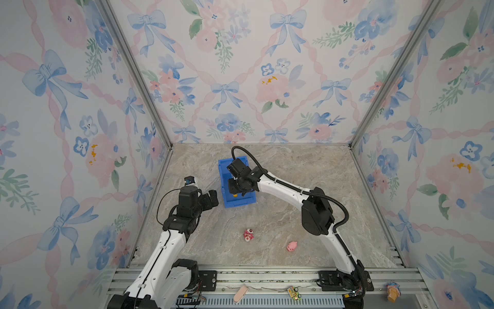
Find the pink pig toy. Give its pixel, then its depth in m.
(291, 246), 0.823 m
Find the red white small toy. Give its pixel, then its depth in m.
(248, 235), 0.829 m
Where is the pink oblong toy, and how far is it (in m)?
(242, 291), 0.711 m
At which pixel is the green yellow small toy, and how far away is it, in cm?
(292, 291), 71.2 cm
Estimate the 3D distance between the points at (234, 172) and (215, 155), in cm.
45.7
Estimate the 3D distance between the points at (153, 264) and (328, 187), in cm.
87.2
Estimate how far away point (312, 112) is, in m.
1.085
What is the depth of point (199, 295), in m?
0.711
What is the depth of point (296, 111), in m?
1.078
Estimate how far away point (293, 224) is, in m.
0.906
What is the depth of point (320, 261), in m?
0.807
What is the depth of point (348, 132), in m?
1.193
